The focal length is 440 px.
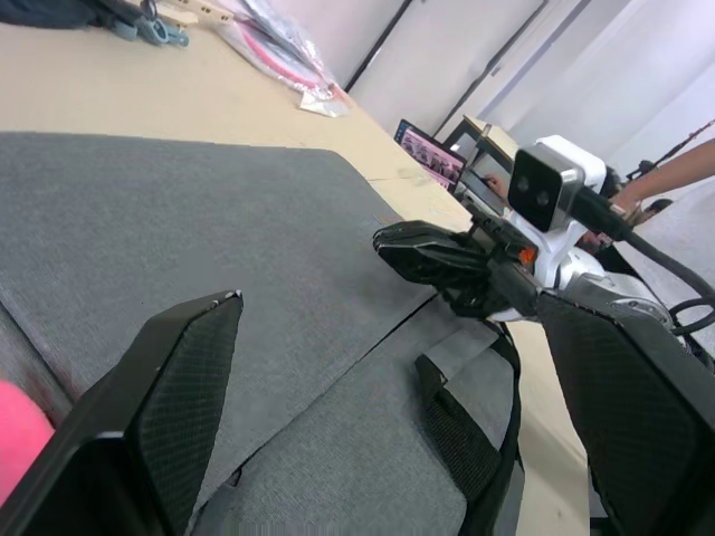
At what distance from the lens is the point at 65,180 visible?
7.99 inches

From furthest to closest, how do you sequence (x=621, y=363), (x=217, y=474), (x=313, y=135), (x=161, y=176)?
(x=313, y=135) → (x=161, y=176) → (x=217, y=474) → (x=621, y=363)

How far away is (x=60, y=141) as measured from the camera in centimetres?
21.9

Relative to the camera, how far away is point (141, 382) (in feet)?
0.203

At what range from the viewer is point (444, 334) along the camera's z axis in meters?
0.293

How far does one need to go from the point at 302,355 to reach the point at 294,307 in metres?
0.031

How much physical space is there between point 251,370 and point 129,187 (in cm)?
11.8

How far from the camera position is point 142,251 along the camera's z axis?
198 mm

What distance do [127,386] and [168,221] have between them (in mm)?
177

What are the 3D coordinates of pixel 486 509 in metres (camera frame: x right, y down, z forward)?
(0.061, 0.110, 0.202)

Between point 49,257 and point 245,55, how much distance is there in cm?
56.1

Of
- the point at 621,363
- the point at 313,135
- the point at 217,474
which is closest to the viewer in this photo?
the point at 621,363

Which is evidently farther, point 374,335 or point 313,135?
point 313,135

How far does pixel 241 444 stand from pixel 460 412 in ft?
0.389

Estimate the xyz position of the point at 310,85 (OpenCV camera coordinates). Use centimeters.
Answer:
(-7.0, -29.5, 69.6)

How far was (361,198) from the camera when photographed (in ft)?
1.375

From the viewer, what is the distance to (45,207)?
0.186 metres

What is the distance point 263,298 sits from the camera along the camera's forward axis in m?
0.220

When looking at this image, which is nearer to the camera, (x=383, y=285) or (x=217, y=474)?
(x=217, y=474)

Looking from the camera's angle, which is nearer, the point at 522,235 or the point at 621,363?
the point at 621,363

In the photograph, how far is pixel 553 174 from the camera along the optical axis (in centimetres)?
24.9

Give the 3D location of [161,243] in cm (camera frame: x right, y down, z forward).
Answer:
(-9.1, -1.3, 20.8)

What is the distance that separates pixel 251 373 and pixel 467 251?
14.6 cm
